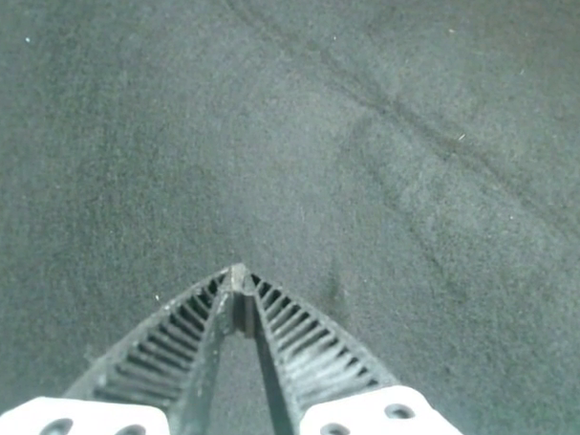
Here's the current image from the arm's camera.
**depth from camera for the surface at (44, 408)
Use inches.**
2.8 inches

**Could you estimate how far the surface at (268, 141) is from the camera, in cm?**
17.7 centimetres

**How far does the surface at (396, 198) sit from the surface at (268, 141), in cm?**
5.6 centimetres

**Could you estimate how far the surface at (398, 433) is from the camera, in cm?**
7.2 centimetres

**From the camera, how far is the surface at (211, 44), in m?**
0.188 metres

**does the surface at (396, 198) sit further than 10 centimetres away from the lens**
yes

